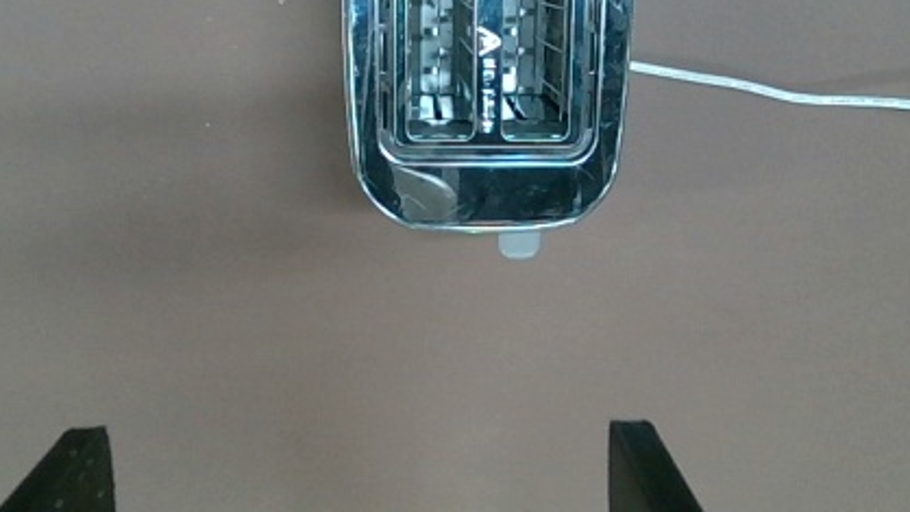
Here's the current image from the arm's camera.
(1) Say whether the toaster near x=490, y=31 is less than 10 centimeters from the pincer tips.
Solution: no
